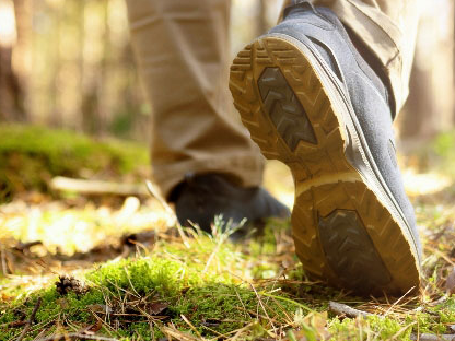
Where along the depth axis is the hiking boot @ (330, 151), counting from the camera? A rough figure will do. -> 64cm
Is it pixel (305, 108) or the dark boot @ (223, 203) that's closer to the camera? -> pixel (305, 108)
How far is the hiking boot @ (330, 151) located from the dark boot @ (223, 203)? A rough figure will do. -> 33cm
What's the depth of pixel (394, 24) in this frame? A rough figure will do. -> 72cm
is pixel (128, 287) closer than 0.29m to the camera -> no
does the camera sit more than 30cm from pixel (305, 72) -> yes
